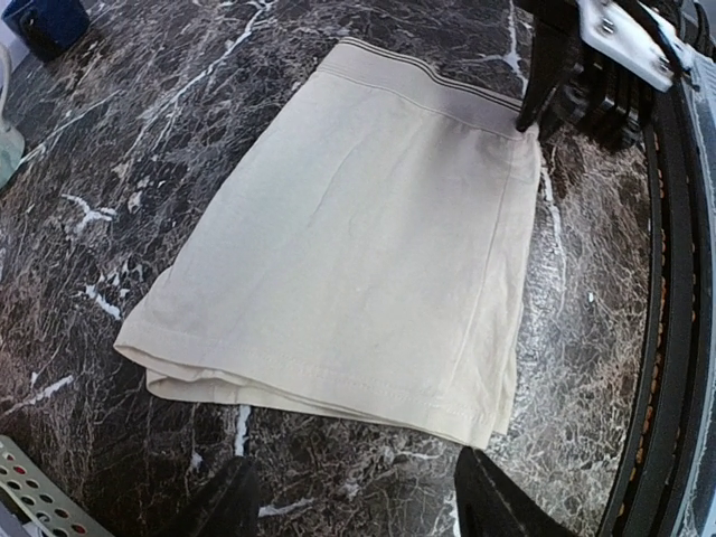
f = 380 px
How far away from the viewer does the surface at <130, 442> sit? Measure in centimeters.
Its depth is about 17.9cm.
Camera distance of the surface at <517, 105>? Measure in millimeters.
Estimated at 228mm.
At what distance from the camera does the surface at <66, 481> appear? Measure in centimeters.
The camera is 17.1cm from the surface at <66, 481>.
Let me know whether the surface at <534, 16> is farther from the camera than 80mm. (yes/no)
Yes
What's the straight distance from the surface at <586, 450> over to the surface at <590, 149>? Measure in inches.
Roughly 7.4in in a straight line.
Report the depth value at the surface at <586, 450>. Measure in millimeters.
Depth: 158mm.
